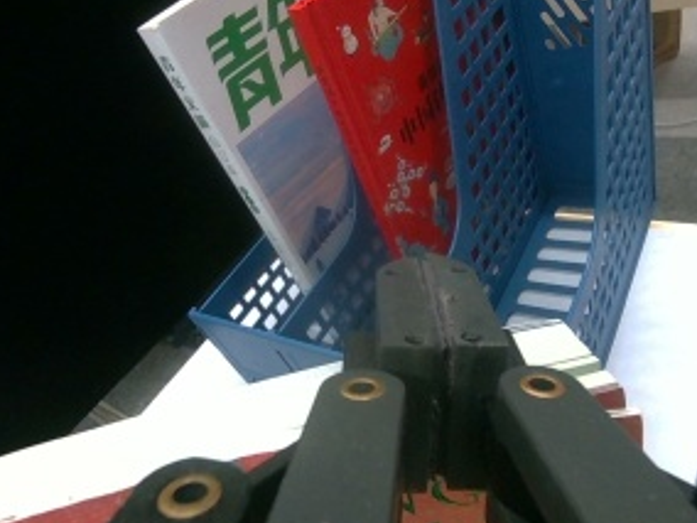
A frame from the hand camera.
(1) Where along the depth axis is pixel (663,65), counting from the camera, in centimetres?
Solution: Approximately 170.6 cm
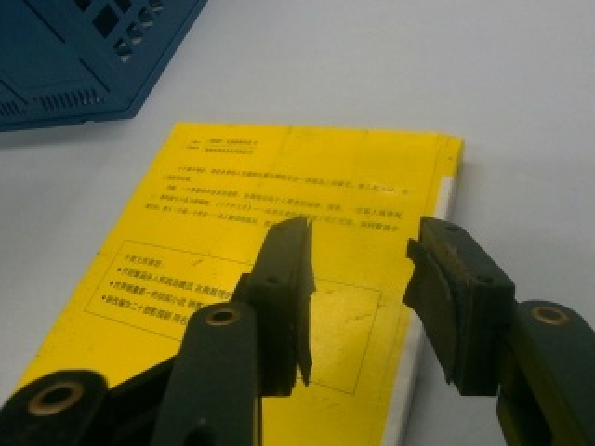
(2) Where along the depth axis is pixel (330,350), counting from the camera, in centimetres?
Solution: Approximately 12.7 cm
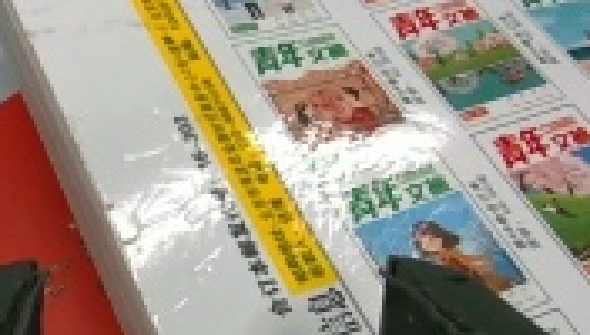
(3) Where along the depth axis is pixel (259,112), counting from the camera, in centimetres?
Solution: Approximately 13.7 cm
